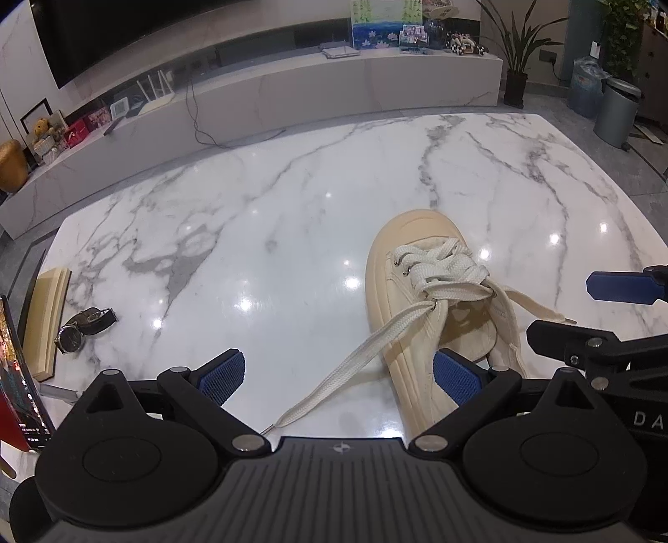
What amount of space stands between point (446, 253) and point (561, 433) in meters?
0.198

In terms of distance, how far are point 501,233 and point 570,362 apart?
278 mm

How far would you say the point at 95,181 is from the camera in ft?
4.317

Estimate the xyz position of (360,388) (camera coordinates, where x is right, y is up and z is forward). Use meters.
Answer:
(0.018, -0.097, 0.262)

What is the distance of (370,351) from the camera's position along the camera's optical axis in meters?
0.231

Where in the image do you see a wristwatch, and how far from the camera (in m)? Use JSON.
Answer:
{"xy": [82, 330], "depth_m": 0.308}

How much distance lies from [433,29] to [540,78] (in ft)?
3.278

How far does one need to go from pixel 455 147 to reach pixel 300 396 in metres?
0.454

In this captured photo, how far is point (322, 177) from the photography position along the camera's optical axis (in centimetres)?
44.7

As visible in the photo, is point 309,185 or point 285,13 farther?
point 285,13

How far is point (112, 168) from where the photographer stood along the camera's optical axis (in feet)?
4.265

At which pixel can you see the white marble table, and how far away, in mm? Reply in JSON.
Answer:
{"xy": [272, 217], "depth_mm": 405}

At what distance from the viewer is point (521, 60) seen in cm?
124.2

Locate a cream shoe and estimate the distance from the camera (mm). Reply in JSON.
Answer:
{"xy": [422, 267], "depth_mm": 222}

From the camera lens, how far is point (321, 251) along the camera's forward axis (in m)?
0.362

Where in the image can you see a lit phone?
(17, 376)

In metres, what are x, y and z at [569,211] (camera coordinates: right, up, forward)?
(0.343, 0.099, 0.367)

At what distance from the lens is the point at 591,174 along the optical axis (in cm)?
42.0

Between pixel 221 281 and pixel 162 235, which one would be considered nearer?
pixel 221 281

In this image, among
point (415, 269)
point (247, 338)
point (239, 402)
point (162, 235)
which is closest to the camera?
point (415, 269)

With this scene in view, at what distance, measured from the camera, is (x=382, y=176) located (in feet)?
1.429

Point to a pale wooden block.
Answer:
(46, 318)
